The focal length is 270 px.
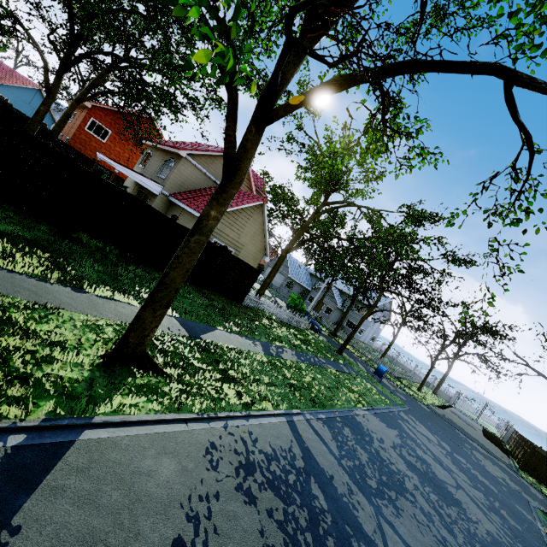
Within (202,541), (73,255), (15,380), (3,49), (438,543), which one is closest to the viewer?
(202,541)

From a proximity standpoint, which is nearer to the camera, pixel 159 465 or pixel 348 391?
pixel 159 465

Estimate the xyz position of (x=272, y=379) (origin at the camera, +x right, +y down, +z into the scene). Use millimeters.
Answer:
(-41, 3435, 8828)

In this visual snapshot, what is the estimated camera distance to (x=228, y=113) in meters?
5.07

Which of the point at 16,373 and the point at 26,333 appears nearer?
the point at 16,373

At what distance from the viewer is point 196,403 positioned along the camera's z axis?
5289 mm

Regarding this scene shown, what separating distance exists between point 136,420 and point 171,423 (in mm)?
645

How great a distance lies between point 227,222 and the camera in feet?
59.2

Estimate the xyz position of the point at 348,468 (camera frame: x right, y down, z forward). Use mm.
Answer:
(1829, 4775, 6688)

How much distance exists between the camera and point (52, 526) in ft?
8.37

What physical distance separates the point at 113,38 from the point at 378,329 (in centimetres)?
5134

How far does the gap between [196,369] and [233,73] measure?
620 cm

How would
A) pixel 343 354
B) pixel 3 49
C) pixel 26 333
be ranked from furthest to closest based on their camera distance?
pixel 343 354, pixel 3 49, pixel 26 333

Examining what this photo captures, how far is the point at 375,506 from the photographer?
590cm

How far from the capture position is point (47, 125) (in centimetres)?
4566

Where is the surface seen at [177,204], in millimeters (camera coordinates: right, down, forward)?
(-6905, -4941, 19641)

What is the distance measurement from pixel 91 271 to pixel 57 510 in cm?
635

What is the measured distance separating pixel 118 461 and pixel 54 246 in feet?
22.6

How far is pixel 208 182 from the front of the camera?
21.3 metres

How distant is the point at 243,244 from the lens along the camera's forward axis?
1955 cm

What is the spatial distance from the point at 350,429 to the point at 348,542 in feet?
16.1

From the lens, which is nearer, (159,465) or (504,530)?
(159,465)

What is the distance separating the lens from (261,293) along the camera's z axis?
18797mm
